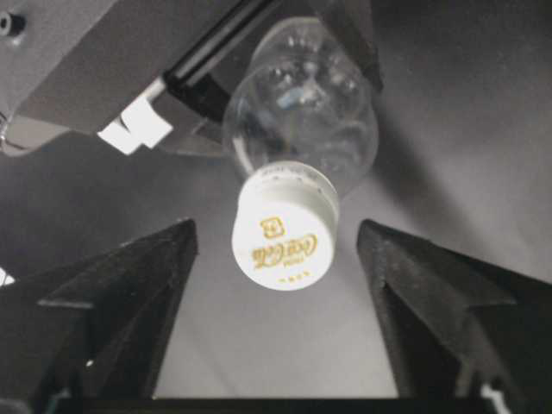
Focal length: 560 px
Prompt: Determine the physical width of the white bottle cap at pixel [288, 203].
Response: I'd estimate 3.0 cm.

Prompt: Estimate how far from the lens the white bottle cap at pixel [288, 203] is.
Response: Close to 16.2 cm.

